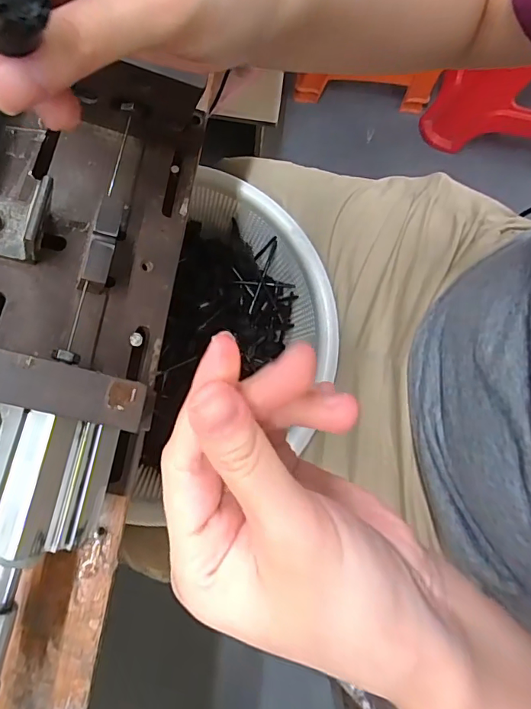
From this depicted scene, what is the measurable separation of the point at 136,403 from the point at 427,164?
1.257 metres

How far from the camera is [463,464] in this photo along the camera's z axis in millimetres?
366

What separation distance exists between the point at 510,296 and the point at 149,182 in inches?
9.88

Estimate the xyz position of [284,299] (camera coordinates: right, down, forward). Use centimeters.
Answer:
(1.8, -7.3, 56.1)

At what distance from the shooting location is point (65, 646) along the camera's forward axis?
0.271 m

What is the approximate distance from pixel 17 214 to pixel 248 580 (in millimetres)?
206

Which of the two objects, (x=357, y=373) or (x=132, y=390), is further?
(x=357, y=373)

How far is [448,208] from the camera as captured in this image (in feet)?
1.570

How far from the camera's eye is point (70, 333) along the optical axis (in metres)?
0.250

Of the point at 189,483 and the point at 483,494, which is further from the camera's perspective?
the point at 483,494

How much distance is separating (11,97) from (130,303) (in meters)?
0.175

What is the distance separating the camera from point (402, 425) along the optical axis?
43.4cm

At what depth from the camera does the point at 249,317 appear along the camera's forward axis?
53.3 cm

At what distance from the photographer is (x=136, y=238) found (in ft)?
0.886

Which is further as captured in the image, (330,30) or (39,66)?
(330,30)

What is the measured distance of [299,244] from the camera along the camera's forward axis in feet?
1.639

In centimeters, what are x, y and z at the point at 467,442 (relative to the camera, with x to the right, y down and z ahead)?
(12.2, 4.5, 35.6)

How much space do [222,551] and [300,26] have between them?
0.192 meters

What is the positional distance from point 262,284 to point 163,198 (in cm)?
26.2

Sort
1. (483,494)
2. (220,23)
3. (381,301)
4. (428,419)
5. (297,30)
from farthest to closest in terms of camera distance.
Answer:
1. (381,301)
2. (428,419)
3. (483,494)
4. (297,30)
5. (220,23)

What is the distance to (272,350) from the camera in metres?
0.545

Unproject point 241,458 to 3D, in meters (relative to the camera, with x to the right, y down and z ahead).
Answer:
(-0.010, 0.028, 0.154)

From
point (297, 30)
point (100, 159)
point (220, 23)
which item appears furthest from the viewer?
point (100, 159)
